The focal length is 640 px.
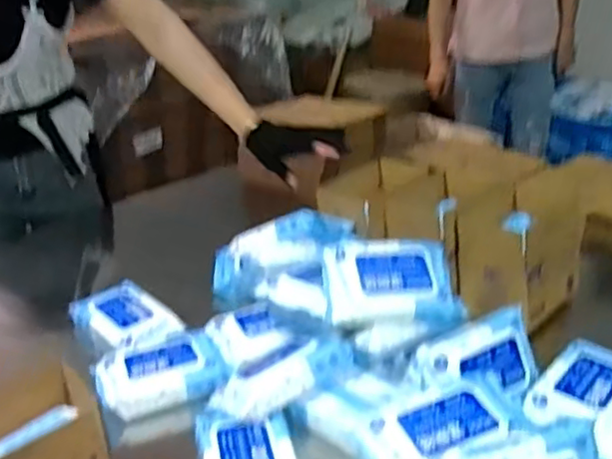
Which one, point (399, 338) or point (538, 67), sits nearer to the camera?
point (399, 338)

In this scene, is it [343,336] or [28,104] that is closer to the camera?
[343,336]

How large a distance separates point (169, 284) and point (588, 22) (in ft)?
6.589

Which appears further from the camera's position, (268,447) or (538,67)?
(538,67)

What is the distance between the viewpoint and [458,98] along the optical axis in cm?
221.1

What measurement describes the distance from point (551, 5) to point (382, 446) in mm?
1784

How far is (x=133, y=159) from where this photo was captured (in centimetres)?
244.7

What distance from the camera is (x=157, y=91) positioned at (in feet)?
7.724

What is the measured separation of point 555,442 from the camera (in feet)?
2.051

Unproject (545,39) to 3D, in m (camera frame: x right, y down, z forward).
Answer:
(0.741, -0.592, 2.091)

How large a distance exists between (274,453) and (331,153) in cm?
51.1

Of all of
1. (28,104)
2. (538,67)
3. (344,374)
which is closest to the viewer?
(344,374)

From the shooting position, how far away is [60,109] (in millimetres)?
1188

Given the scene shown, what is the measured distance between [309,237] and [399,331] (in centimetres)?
20.5

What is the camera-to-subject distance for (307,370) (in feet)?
2.467

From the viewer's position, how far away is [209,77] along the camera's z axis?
1.060 meters

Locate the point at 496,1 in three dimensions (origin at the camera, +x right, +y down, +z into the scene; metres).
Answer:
(0.577, -0.697, 2.037)

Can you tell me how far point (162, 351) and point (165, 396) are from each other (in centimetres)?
6.6

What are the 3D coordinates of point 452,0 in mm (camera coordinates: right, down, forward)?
(461, -727, 2102)

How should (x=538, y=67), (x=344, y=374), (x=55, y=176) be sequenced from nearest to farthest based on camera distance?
1. (x=344, y=374)
2. (x=55, y=176)
3. (x=538, y=67)

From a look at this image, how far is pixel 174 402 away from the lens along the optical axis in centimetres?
78.4

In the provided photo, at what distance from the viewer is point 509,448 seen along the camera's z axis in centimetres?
61.6

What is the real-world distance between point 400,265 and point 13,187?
2.693 feet
